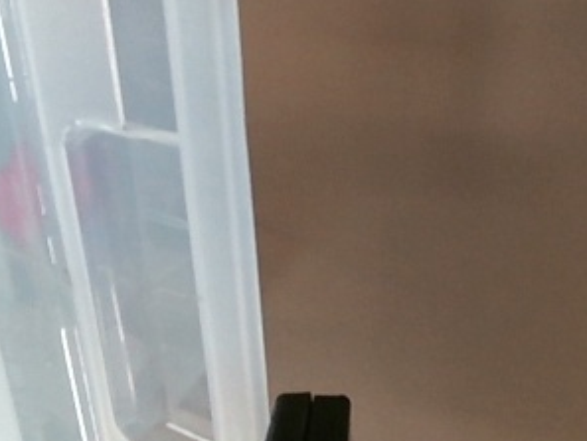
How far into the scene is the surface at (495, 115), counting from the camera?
29.9 cm

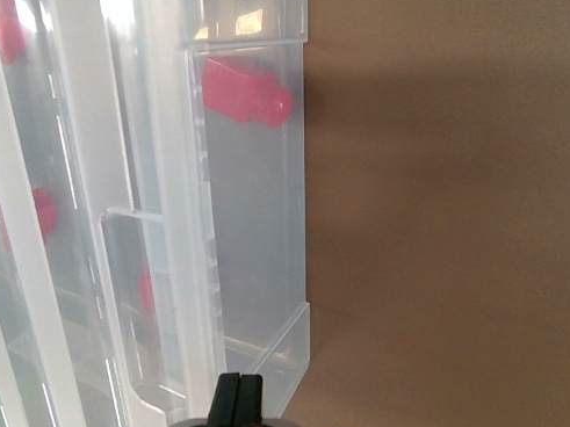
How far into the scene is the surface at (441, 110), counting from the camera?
26.7 cm

